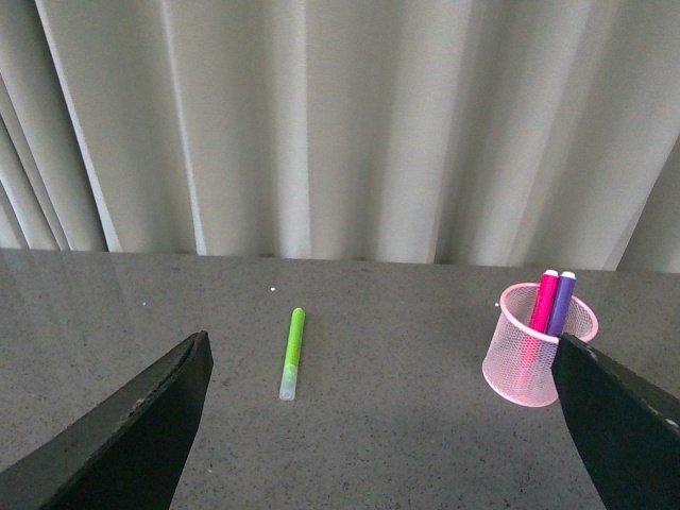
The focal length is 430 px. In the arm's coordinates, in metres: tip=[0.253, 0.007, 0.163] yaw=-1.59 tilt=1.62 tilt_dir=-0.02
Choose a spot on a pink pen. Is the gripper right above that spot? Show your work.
Pink pen: pixel (548, 282)
Where the gripper would land: below the picture
Offset right in the picture: about 0.176 m
Offset up in the picture: about 0.236 m
Picture right, in the arm's axes = (cos(yaw), sin(yaw)) = (cos(-1.59), sin(-1.59)) = (-0.019, -1.000)
Picture up, in the arm's axes = (-sin(yaw), cos(yaw)) = (1.000, -0.019)
Move = offset right * picture right + offset up * picture up = 0.176 * (-0.019, -1.000) + 0.236 * (1.000, -0.019) = (0.233, -0.180) m
Goal = tip + move = (0.253, 0.007) + (0.233, -0.180) = (0.486, -0.173) m
Length of the move = sqrt(0.233^2 + (-0.180)^2) = 0.294 m
Lined up (within 0.02 m)? 0.294 >= 0.02, so no
